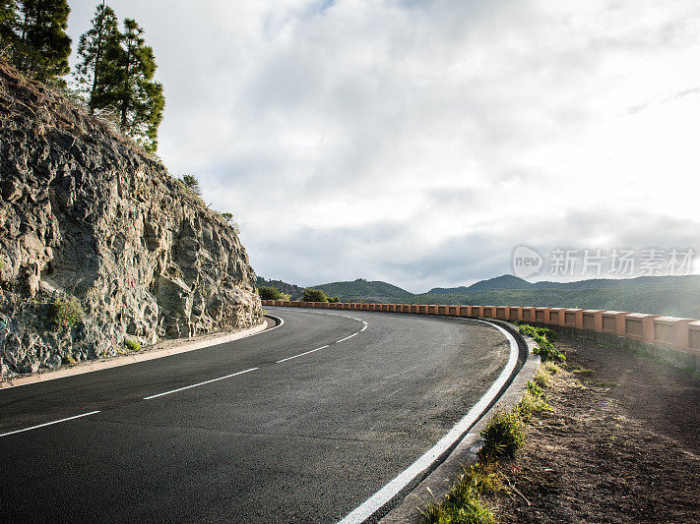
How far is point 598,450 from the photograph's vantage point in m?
4.43

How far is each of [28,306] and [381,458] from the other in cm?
1023

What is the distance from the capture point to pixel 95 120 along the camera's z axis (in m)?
15.5

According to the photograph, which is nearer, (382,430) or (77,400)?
(382,430)

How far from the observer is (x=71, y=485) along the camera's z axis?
12.8ft

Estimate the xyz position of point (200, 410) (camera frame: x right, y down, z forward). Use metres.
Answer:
(-2.24, 2.23, 6.33)

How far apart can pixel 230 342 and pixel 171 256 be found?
15.3 feet

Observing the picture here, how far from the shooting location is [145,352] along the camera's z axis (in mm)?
12465

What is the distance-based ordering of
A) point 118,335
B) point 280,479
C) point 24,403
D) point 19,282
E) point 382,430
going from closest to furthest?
point 280,479 < point 382,430 < point 24,403 < point 19,282 < point 118,335

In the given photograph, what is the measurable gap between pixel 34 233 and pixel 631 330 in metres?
16.0

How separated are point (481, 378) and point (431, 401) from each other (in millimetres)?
1969

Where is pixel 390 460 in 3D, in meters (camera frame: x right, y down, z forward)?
(0.40, 1.97, 4.24)

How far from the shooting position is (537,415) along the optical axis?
562 cm

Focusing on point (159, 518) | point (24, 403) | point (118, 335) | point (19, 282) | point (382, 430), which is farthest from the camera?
point (118, 335)

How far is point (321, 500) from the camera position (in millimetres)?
3439

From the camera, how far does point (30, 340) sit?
9.98 metres

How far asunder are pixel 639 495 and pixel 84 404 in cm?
752

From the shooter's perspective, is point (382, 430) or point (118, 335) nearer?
point (382, 430)

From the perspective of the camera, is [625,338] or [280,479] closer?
[280,479]

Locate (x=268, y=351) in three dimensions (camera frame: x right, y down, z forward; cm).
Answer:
(-243, 266, 1257)

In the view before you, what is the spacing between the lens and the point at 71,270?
11.9 m

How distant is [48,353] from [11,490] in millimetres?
7766

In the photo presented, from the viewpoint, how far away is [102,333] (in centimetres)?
1197
